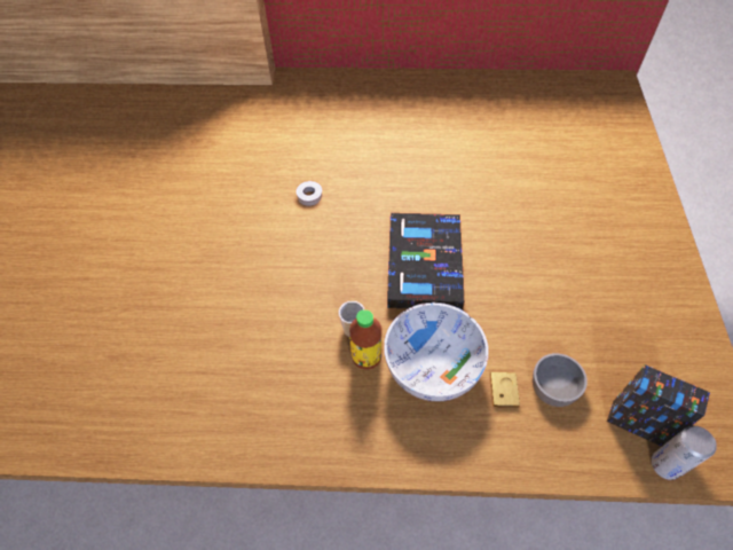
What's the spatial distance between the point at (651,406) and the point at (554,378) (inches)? 7.6 inches
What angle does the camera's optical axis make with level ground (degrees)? 56°
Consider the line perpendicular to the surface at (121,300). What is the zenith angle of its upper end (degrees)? 0°
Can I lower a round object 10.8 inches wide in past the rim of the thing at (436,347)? No
